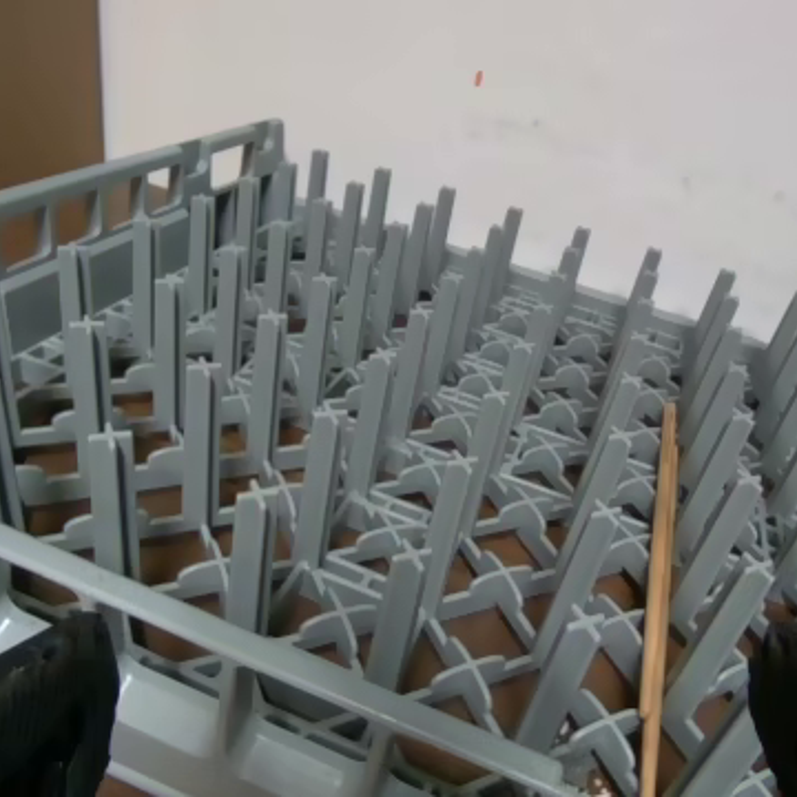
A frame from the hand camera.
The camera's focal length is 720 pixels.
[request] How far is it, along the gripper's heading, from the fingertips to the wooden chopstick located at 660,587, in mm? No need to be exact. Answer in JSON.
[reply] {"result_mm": 183}
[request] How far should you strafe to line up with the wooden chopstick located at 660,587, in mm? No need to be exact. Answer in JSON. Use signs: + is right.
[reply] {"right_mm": 101}
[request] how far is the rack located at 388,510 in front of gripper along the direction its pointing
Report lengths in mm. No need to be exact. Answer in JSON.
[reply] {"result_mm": 218}
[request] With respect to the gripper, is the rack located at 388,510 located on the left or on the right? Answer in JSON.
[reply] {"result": "left"}
